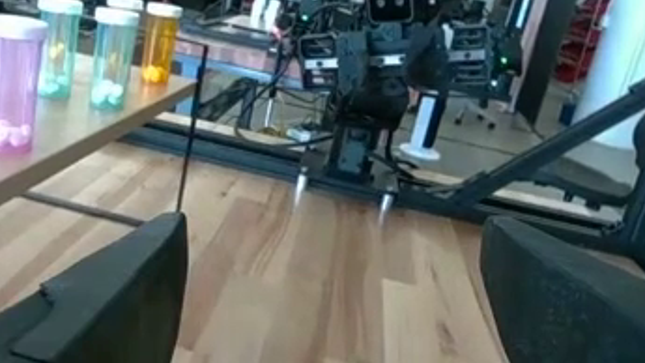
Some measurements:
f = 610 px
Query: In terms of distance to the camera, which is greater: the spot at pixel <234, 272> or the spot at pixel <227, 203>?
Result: spot at pixel <227, 203>
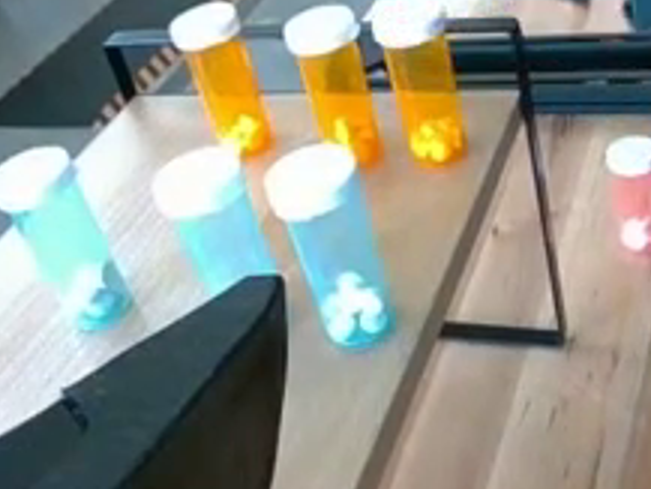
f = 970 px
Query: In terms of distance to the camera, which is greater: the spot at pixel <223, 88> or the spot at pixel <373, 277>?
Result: spot at pixel <223, 88>
